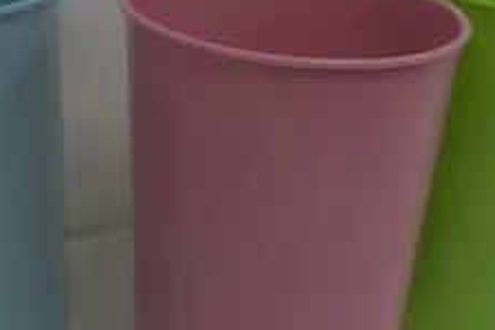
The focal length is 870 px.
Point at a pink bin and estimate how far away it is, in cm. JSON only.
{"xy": [282, 163], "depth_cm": 36.5}
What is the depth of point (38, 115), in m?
0.406
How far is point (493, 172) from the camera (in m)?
0.494
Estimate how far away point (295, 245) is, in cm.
38.9
